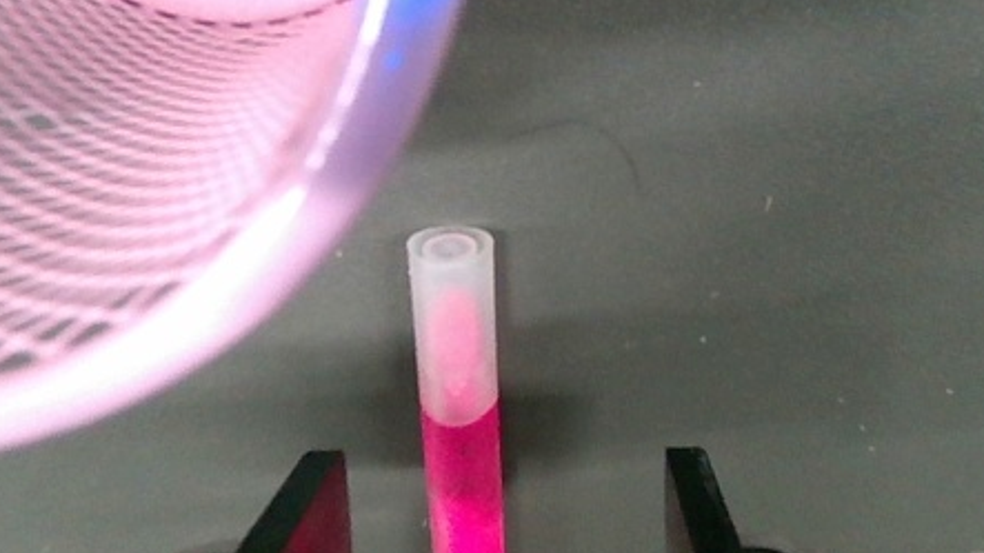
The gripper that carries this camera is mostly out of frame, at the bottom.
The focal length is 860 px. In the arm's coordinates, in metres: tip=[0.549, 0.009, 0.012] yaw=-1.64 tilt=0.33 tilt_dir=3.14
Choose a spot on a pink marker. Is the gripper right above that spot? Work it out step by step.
Pink marker: at (449, 258)
Spot straight below the gripper: (510, 456)
Gap right in the image ≈ -0.009 m
Gap up in the image ≈ 0.054 m
Image right, in the arm's axes = (cos(yaw), sin(yaw)) = (cos(-1.64), sin(-1.64)) = (-0.069, -0.998)
Image up, in the arm's axes = (-sin(yaw), cos(yaw)) = (0.998, -0.069)
Move = gap right · image right + gap up · image up = -0.009 · (-0.069, -0.998) + 0.054 · (0.998, -0.069) = (0.055, 0.005) m
New position = tip + move = (0.549, 0.009) + (0.055, 0.005) = (0.604, 0.014) m
Length of the move = √(0.055² + 0.005²) = 0.055 m
Lined up (within 0.02 m)? 0.055 ≥ 0.02, so no
